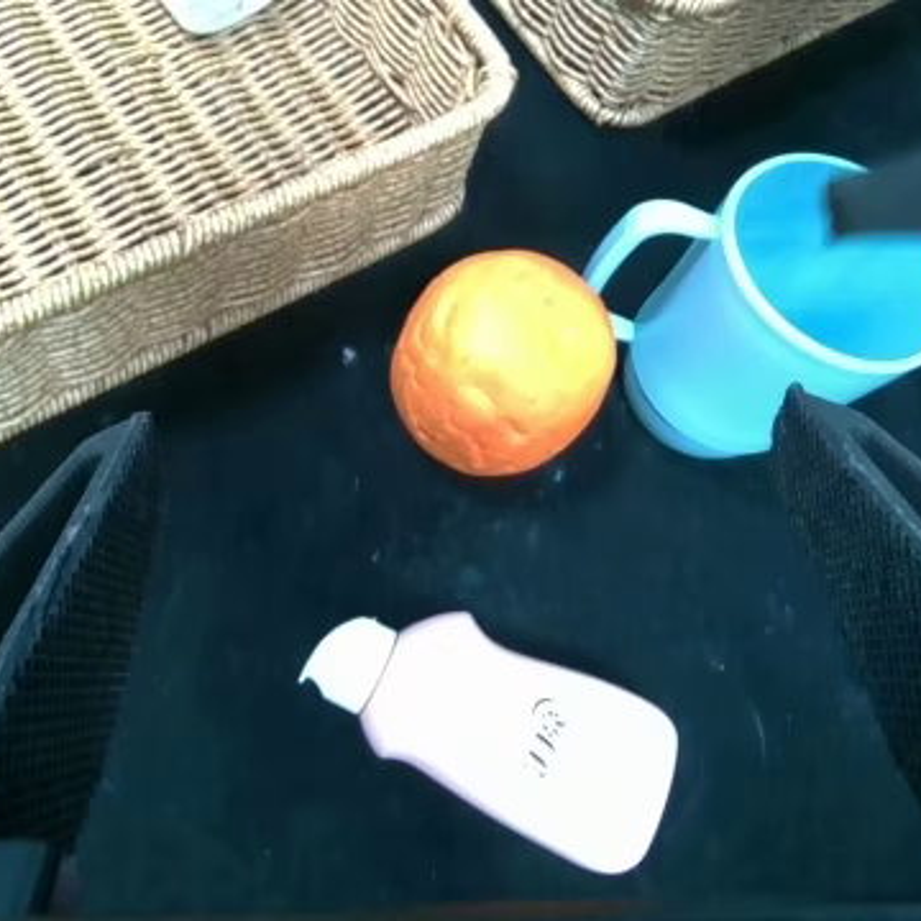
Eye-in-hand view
Which direction, right or left, should a viewer glance to move from the light blue cup over to the bottle seen at <533, 738> in this picture? Left.
If the box drawn around the light blue cup is expanded until it covers the bottle seen at <533, 738> too, which vertical edge of the box stays where it was, the right or left one? Right.
